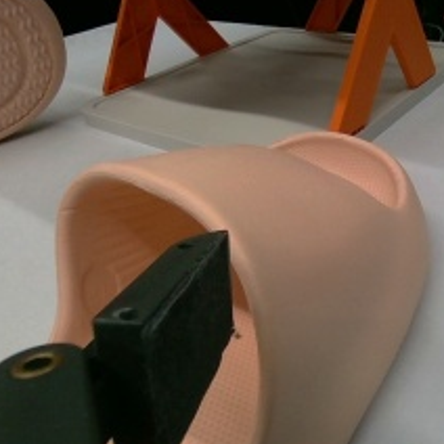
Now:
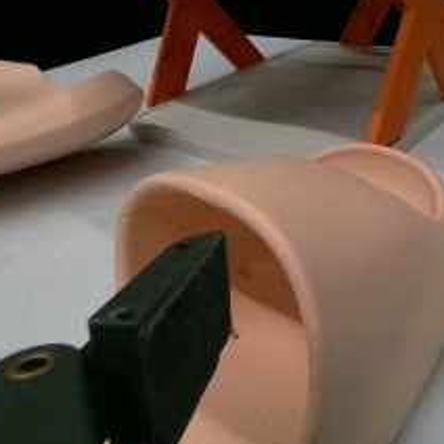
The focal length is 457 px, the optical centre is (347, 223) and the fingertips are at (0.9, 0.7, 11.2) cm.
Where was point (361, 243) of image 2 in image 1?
[316, 234]
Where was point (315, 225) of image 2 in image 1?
[268, 216]
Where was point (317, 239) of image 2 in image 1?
[270, 231]
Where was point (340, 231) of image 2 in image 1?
[294, 222]
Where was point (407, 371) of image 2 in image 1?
[367, 363]
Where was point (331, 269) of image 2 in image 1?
[285, 261]
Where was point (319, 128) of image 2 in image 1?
[282, 117]
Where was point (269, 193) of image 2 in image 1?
[219, 184]
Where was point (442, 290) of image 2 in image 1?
[404, 279]
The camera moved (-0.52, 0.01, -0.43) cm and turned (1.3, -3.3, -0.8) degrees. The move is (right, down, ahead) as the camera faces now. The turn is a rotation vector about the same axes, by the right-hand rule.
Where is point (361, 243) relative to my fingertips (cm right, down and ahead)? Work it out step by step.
In image 1: (316, 234)
Lens distortion: small
Corrected for the turn = (316, 234) rotated by (-1.3, 3.3, 0.8) degrees = (342, 244)
Parallax in x = 342 - 361 = -19 px
Pixels from centre = 342 - 347 = -5 px
Depth = (focal length × move right - pixels from centre × move ahead) / parallax = (457 × (-0.52) - (-5) × (-0.43)) / (-19) = (-237.64 - 2.15) / (-19) = -239.79 / (-19) = 12.6 cm
Right of the camera = (x - centre x) × depth / focal length = (361 - 347) × 12.6 / 457 = 0.4 cm
Down from the camera = (y - centre y) × depth / focal length = (243 - 223) × 12.6 / 457 = 0.6 cm
From the fingertips = (right, down, depth) - fingertips = (0.4, 0.6, 12.6) - (0.9, 0.7, 11.2) = (-0.5, -0.1, 1.4) cm
Is that point where the fingertips would close? maybe
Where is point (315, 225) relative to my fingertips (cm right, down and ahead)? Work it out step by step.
In image 1: (268, 216)
Lens distortion: small
Corrected for the turn = (268, 216) rotated by (-1.3, 3.3, 0.8) degrees = (295, 225)
Parallax in x = 295 - 315 = -20 px
Pixels from centre = 295 - 347 = -52 px
Depth = (focal length × move right - pixels from centre × move ahead) / parallax = (457 × (-0.52) - (-52) × (-0.43)) / (-20) = (-237.64 - 22.36) / (-20) = -260 / (-20) = 13.0 cm
Right of the camera = (x - centre x) × depth / focal length = (315 - 347) × 13.0 / 457 = -0.9 cm
Down from the camera = (y - centre y) × depth / focal length = (225 - 223) × 13.0 / 457 = 0.1 cm
From the fingertips = (right, down, depth) - fingertips = (-0.9, 0.1, 13.0) - (0.9, 0.7, 11.2) = (-1.8, -0.6, 1.8) cm
Is that point where the fingertips would close? no
